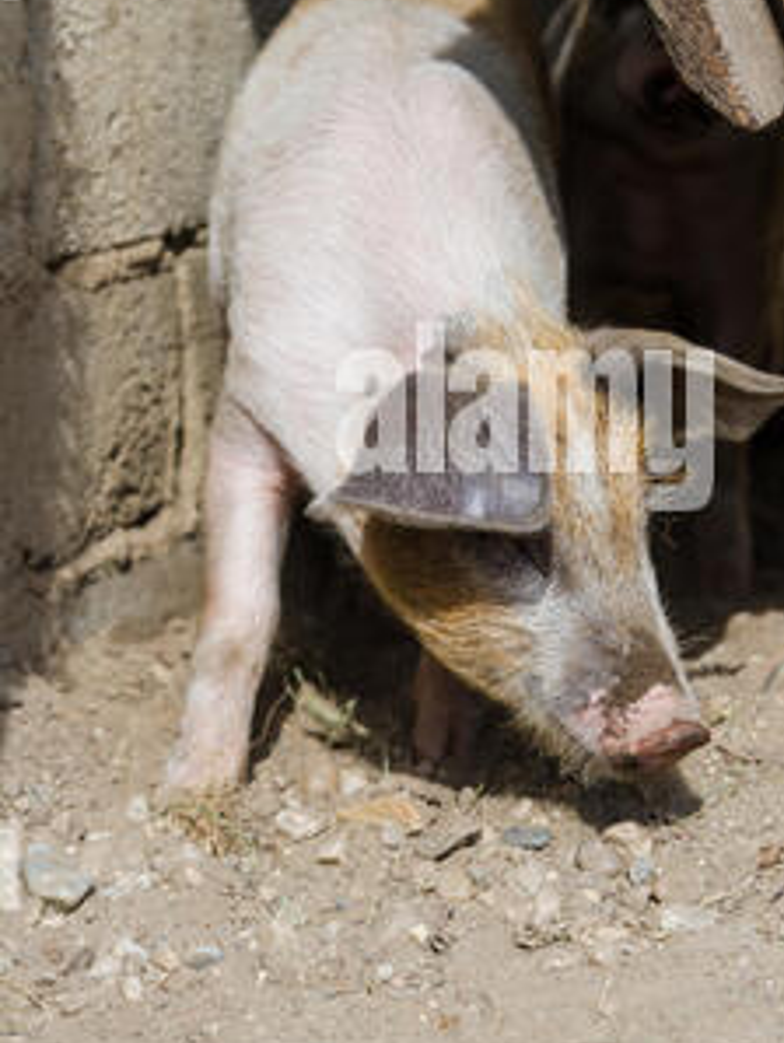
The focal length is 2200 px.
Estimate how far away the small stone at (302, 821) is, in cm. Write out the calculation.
Endpoints: (275, 824), (323, 824)
Real size ≈ 8.6 cm
Size in the image = 323 - 275 = 48 px
Distance from the camera = focal length * real size / size in the image = 2200 * 8.6 / 48 = 394.2 cm
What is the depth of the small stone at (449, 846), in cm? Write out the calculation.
Endpoints: (423, 857), (482, 827)
Real size ≈ 11.4 cm
Size in the image = sqrt((482 - 423)^2 + (857 - 827)^2) = 66 px
Distance from the camera = focal length * real size / size in the image = 2200 * 11.4 / 66 = 380.0 cm
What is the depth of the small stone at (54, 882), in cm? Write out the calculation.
Endpoints: (21, 879), (94, 879)
Real size ≈ 12.1 cm
Size in the image = 94 - 21 = 73 px
Distance from the camera = focal length * real size / size in the image = 2200 * 12.1 / 73 = 364.7 cm
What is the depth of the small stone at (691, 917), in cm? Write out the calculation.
Endpoints: (661, 919), (715, 917)
Real size ≈ 8.8 cm
Size in the image = sqrt((715 - 661)^2 + (919 - 917)^2) = 54 px
Distance from the camera = focal length * real size / size in the image = 2200 * 8.8 / 54 = 358.5 cm
